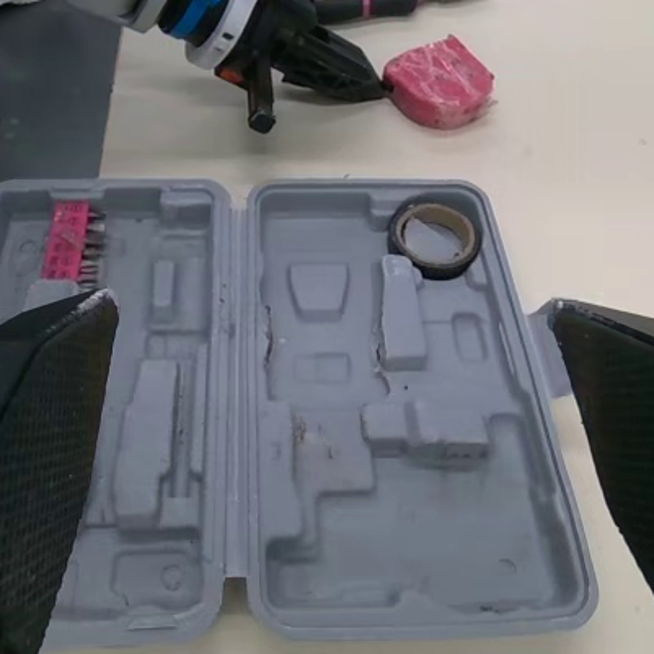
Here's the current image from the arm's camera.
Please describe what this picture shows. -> An open grey moulded plastic case lies on a pale table, with a few items inside it, while black gripper fingers are visible at the sides and part of another robotic arm appears at the top near a pinkish-red object.
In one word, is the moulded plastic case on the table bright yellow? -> No
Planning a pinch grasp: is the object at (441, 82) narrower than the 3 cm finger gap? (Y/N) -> N
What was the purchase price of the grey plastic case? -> The price of the case cannot be determined from the photo.
